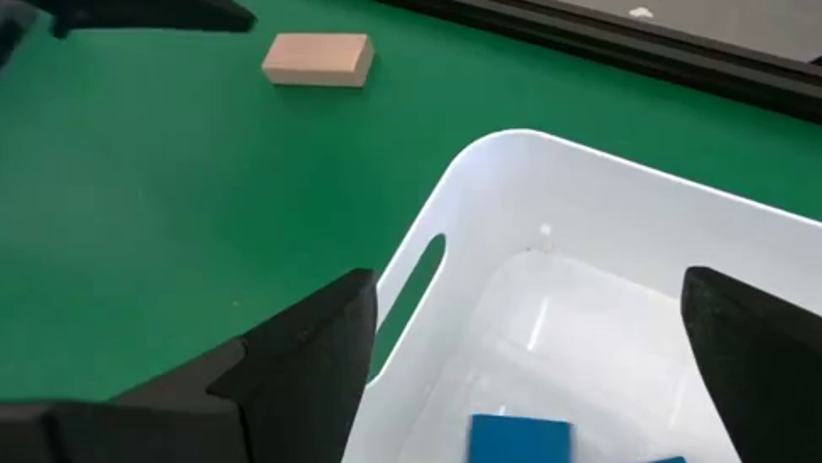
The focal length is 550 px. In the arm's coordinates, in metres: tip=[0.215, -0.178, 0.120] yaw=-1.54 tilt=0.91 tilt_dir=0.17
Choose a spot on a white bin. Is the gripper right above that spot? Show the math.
White bin: pixel (490, 185)
Where the gripper would land: (558, 403)
Error right in the image ~ -0.016 m
Error up in the image ~ 0.066 m
Image right, in the arm's axes = (cos(yaw), sin(yaw)) = (cos(-1.54), sin(-1.54)) = (0.031, -1.000)
Image up, in the arm's axes = (-sin(yaw), cos(yaw)) = (1.000, 0.031)
Move = error right * image right + error up * image up = -0.016 * (0.031, -1.000) + 0.066 * (1.000, 0.031) = (0.066, 0.018) m
New position = tip + move = (0.215, -0.178) + (0.066, 0.018) = (0.281, -0.160) m
Length of the move = sqrt(0.066**2 + 0.018**2) = 0.068 m
Lined up (within 0.02 m)? 0.068 >= 0.02, so no
